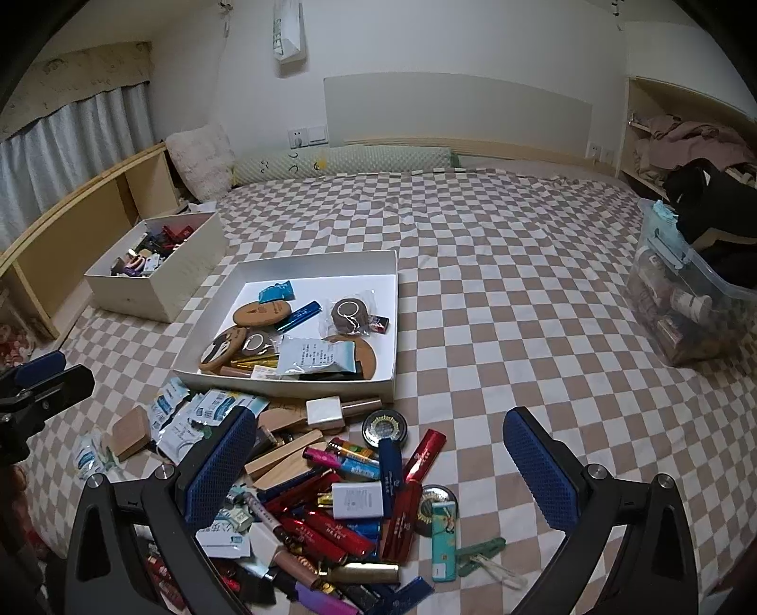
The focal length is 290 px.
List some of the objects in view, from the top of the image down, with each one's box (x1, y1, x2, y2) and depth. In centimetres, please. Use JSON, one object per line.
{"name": "white shallow box", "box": [85, 213, 228, 322], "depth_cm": 43.7}
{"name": "white shallow box", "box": [172, 251, 398, 402], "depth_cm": 53.0}
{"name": "white plastic packet", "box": [277, 335, 356, 375], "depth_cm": 35.3}
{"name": "white plastic packet", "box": [147, 377, 190, 440], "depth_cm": 33.0}
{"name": "white plastic packet", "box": [191, 389, 268, 426], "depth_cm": 30.6}
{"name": "white plastic packet", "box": [156, 394, 204, 465], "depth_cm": 27.8}
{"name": "small white box", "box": [306, 396, 345, 430], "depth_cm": 30.4}
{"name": "red cosmetic tube", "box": [404, 429, 447, 483], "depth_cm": 27.0}
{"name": "red cosmetic tube", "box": [264, 470, 341, 516], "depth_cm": 24.3}
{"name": "small white box", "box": [332, 481, 384, 519], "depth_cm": 23.0}
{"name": "red cosmetic tube", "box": [382, 481, 423, 564], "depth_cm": 21.2}
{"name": "teal rectangular box", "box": [431, 501, 457, 582], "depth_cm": 19.0}
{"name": "red cosmetic tube", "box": [303, 507, 376, 558], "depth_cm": 19.8}
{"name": "red cosmetic tube", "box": [281, 517, 347, 564], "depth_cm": 19.6}
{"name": "white plastic packet", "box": [195, 517, 251, 559], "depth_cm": 19.3}
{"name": "small white box", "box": [247, 522, 283, 566], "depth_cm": 19.7}

